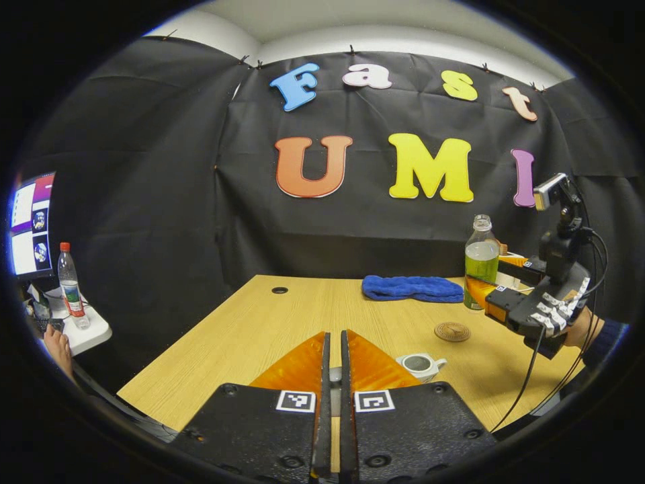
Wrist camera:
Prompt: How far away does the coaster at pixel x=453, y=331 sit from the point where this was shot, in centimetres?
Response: 39.1cm

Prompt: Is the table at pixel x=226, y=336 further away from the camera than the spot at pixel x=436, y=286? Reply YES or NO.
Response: NO

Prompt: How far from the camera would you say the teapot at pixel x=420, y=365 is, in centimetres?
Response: 23.3cm

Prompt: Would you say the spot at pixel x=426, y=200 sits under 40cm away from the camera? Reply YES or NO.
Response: NO

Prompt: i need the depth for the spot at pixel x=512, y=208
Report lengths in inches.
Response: 24.8in

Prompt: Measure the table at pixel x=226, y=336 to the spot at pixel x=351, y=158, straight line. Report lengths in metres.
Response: 0.779m

